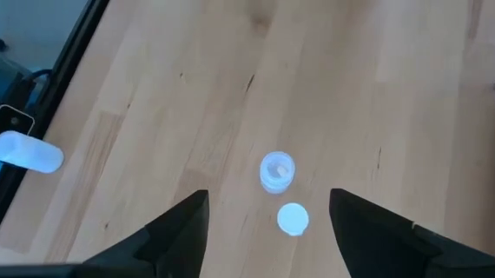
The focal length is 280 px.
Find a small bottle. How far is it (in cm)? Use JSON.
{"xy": [18, 148], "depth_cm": 28.5}
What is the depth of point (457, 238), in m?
0.280
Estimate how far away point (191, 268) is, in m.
0.077
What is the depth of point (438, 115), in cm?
31.7
